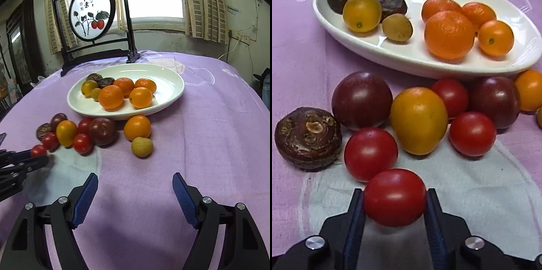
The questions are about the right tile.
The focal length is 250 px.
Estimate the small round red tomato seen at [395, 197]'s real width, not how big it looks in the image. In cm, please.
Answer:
~2.9 cm
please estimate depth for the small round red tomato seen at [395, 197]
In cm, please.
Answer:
~11.1 cm
